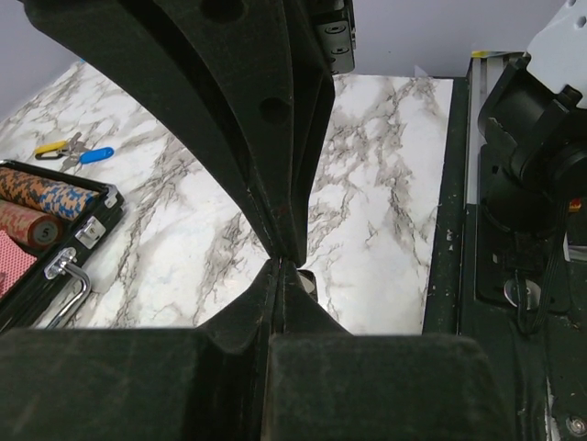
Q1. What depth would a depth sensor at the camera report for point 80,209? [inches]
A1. about 15.0 inches

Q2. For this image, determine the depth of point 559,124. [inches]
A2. about 8.8 inches

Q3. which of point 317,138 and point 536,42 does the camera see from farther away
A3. point 536,42

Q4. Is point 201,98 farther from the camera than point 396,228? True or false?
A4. false

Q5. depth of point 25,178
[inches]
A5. about 16.6 inches

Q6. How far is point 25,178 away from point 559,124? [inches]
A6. about 20.7 inches

